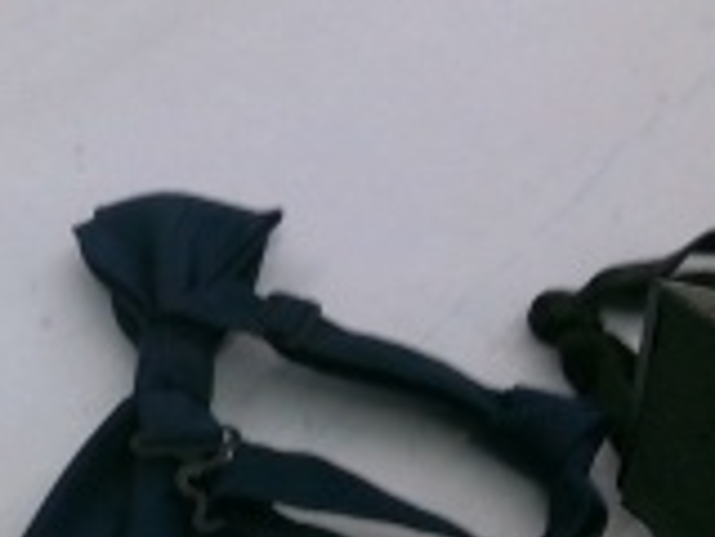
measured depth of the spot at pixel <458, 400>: 22 centimeters
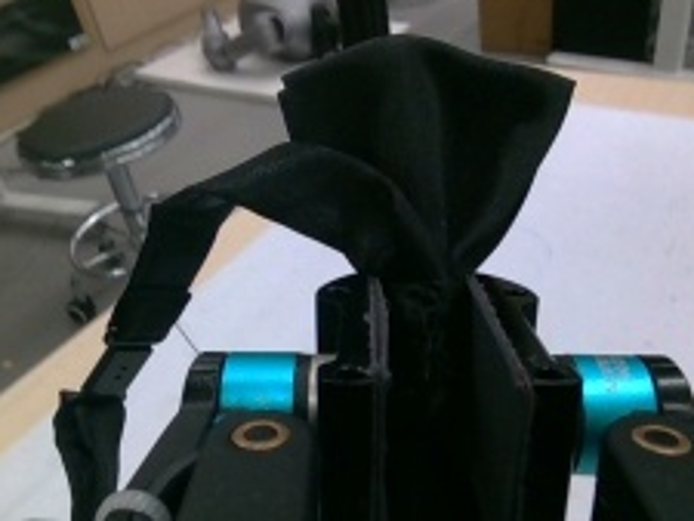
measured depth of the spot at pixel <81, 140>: 126 centimeters
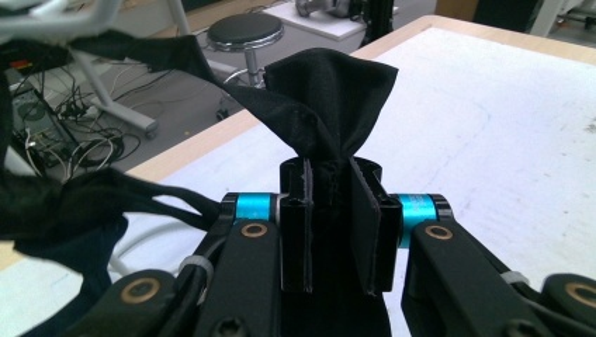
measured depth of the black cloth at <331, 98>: 9 centimeters
